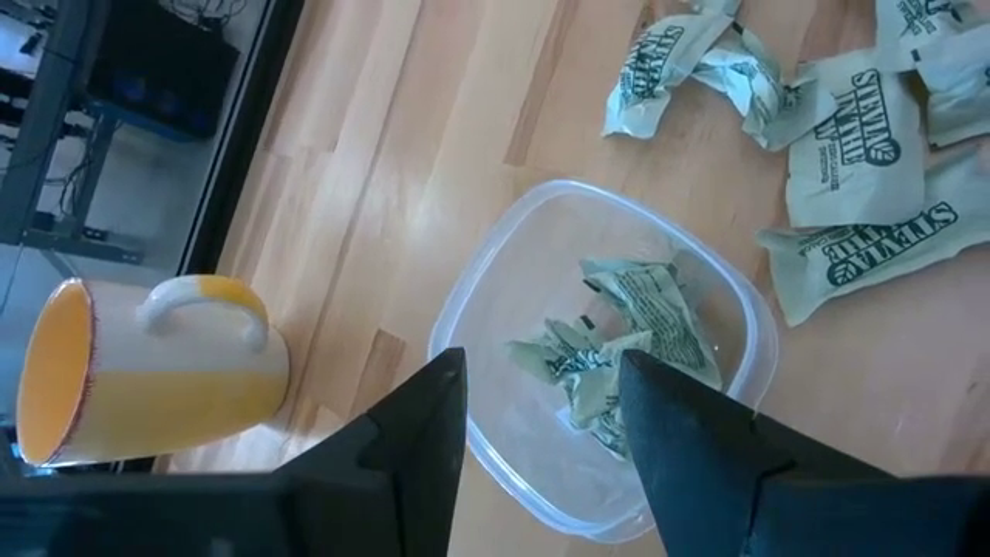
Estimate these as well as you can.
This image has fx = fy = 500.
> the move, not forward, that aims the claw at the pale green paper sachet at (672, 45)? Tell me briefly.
The move is 51 millimeters to the right and 74 millimeters up.
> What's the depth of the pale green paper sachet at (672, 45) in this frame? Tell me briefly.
The pale green paper sachet at (672, 45) sits about 178 millimeters away.
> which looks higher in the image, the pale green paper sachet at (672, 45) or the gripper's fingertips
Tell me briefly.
The pale green paper sachet at (672, 45) is higher in the image.
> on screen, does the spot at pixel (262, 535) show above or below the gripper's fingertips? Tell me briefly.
In the image, the spot at pixel (262, 535) is below the gripper's fingertips.
